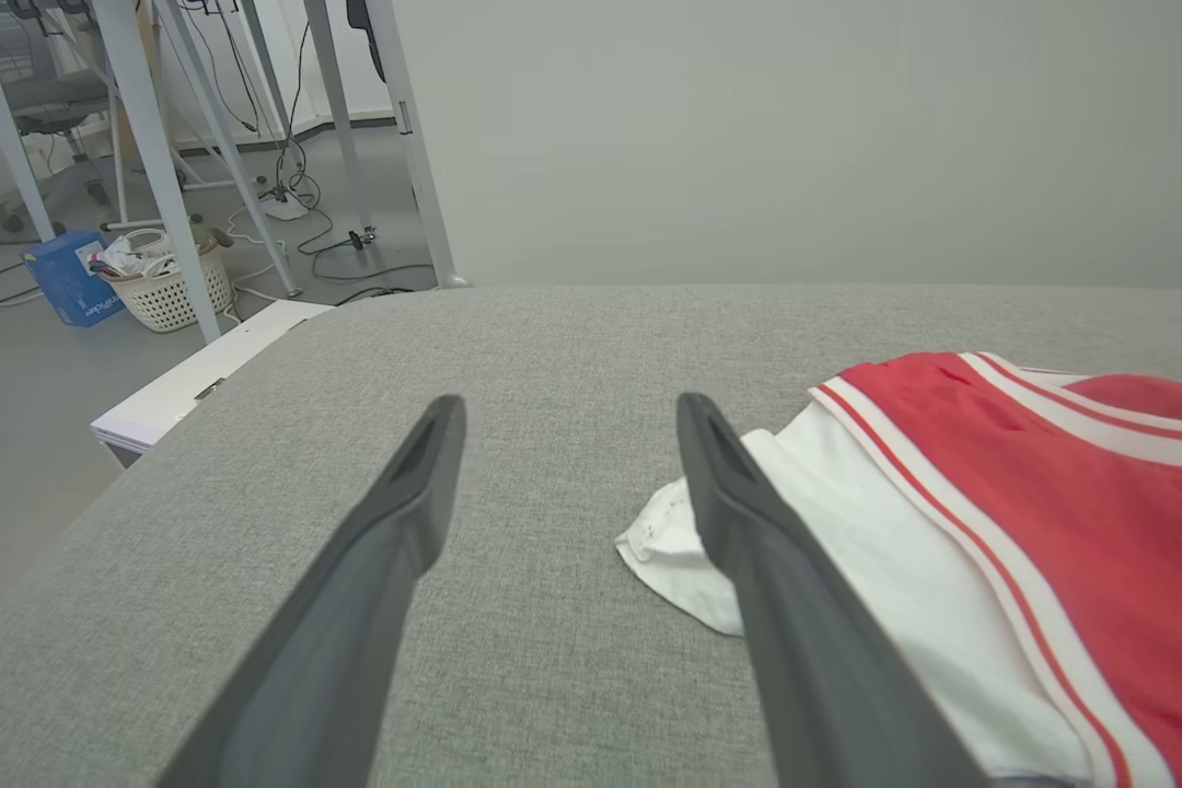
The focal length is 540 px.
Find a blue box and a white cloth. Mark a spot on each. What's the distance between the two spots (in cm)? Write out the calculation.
Blue box: pixel (84, 299), depth ~ 125.8 cm
White cloth: pixel (922, 587), depth ~ 17.2 cm
Difference across the image ~ 127.3 cm
Depth difference = 125.8 - 17.2 = 108.6 cm
Distance = sqrt(difference across the image**2 + depth difference**2) = sqrt(127.3**2 + 108.6**2) = 167.3 cm
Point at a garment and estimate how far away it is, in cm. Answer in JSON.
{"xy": [1018, 499], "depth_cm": 18.6}
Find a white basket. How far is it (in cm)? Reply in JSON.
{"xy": [152, 293], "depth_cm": 114.8}
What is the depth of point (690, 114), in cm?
51.6
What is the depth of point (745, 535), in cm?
7.4
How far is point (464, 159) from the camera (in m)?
0.603
